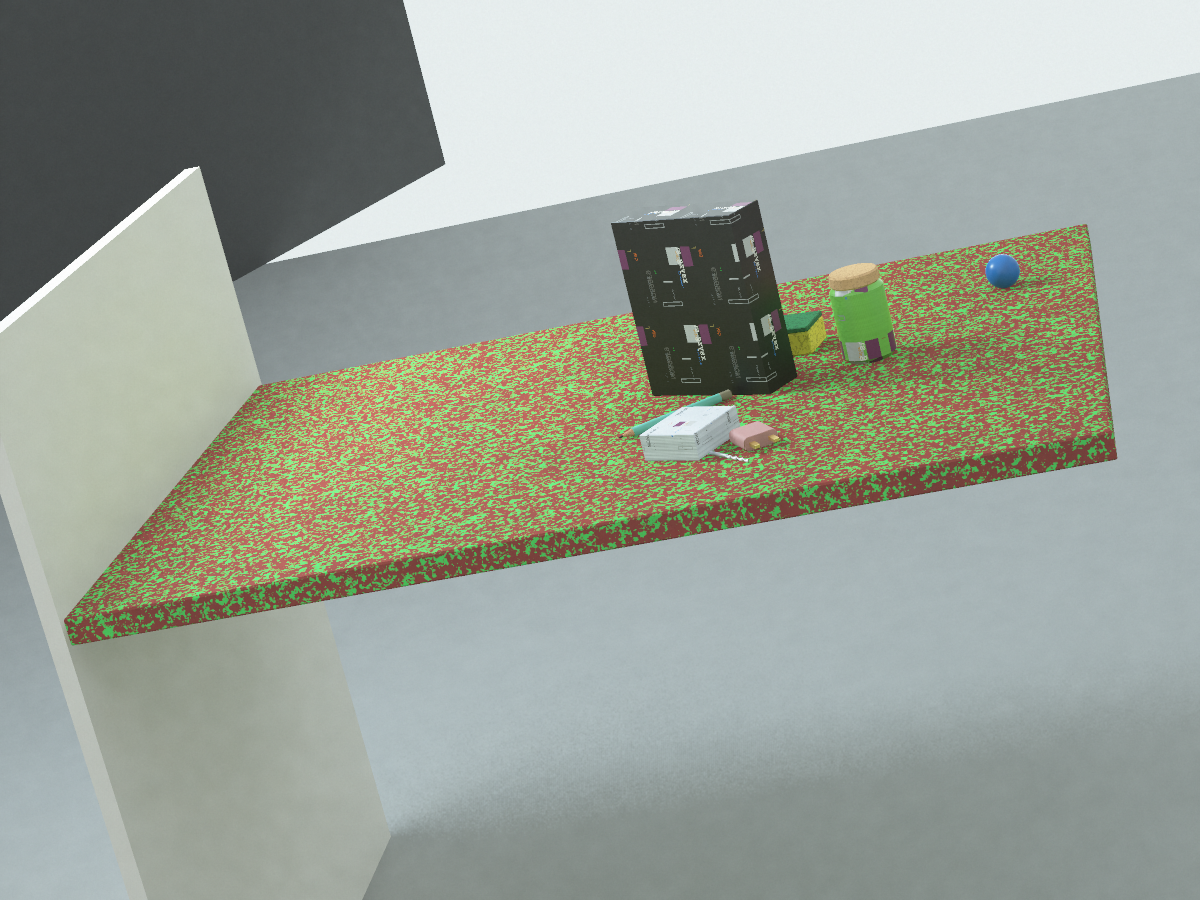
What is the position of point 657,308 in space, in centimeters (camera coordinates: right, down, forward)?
(6.5, -15.9, 310.2)

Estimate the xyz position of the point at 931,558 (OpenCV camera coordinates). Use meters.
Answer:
(0.525, 0.172, 4.377)

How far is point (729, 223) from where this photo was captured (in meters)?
2.995

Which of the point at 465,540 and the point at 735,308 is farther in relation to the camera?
the point at 735,308

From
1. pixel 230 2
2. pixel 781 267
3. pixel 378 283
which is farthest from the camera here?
pixel 230 2

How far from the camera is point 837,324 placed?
3.076 m

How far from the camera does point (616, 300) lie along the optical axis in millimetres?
6462

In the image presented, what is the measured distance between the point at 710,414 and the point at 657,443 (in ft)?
0.221

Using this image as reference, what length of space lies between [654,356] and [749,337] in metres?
0.140

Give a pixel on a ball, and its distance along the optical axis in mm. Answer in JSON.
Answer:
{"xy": [1002, 271], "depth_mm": 3212}

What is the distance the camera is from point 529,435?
3123 mm

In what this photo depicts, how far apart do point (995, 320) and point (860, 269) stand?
0.175m

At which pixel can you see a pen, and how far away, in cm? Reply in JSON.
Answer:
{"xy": [700, 403], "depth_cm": 305.3}

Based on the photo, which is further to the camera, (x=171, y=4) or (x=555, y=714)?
(x=171, y=4)

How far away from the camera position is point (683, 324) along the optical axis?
3088 millimetres

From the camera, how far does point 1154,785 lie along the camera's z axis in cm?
344.4

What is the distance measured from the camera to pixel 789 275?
6299 mm

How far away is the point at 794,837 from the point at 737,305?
83.9cm

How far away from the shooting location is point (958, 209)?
21.367ft
